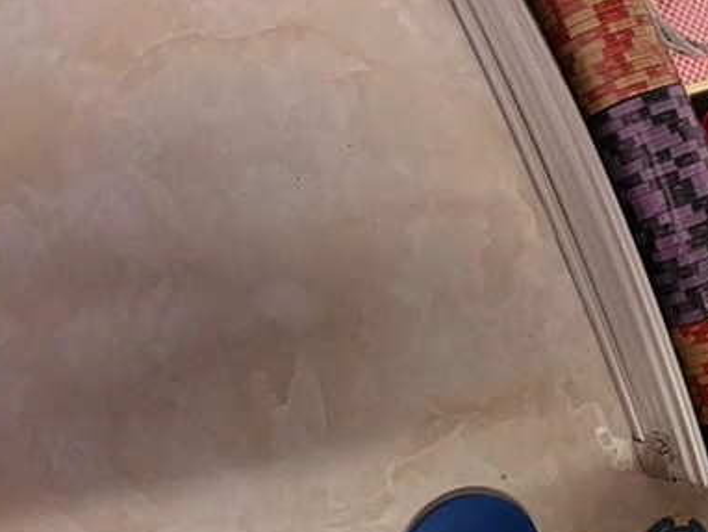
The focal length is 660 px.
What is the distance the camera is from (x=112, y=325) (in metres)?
0.168

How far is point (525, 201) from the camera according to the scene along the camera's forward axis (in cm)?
20.8

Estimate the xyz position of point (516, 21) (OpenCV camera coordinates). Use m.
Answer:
(0.047, -0.074, 0.183)

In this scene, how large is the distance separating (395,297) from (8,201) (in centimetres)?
11.5

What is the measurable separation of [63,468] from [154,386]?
0.112 ft

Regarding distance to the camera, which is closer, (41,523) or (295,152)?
(41,523)

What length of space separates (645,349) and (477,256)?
0.196 ft

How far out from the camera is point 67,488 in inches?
6.23

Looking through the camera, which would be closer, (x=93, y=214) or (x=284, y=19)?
(x=93, y=214)

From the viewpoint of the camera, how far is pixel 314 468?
6.96 inches

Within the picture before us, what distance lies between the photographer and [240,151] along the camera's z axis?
0.185m

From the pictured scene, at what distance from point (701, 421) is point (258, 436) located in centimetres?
13.7

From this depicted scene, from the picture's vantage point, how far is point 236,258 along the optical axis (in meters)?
0.180

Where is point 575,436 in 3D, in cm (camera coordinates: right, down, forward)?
(7.2, 5.5, 20.0)

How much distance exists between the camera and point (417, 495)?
0.183 metres

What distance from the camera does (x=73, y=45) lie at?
6.91 inches

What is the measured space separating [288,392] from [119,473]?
0.052 m

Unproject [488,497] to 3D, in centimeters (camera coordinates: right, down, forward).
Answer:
(4.1, 7.0, 18.8)

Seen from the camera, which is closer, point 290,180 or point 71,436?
point 71,436

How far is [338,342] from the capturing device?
0.604 feet

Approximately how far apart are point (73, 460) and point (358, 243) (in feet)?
0.331
